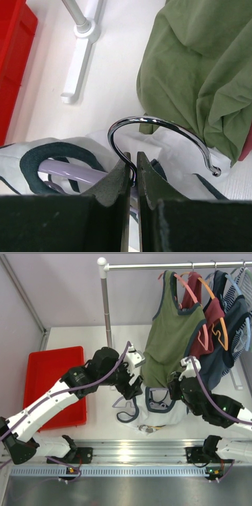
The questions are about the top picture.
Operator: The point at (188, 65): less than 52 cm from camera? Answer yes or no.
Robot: Yes
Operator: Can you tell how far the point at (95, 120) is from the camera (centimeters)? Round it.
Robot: 44
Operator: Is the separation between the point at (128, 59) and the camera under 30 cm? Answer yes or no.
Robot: No
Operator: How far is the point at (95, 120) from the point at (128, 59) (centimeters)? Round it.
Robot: 16
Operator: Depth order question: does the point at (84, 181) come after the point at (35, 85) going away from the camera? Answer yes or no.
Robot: No
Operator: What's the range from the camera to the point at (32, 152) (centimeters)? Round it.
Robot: 17
